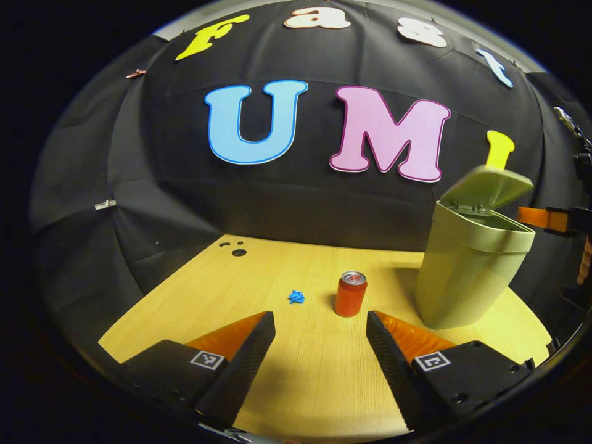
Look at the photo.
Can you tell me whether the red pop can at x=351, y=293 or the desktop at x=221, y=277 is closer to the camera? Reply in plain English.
The nearer one is the red pop can.
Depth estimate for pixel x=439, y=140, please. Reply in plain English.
I'd say 437 mm.
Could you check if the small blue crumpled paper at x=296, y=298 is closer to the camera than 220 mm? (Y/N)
N
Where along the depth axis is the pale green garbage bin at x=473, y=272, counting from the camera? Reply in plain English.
219 mm from the camera.
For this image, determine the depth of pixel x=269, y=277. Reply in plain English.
543 mm.
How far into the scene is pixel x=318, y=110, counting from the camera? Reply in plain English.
The camera is 501 mm from pixel x=318, y=110.
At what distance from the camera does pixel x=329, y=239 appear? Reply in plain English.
The depth is 706 mm.
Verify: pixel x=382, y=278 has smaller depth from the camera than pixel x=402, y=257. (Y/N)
Y
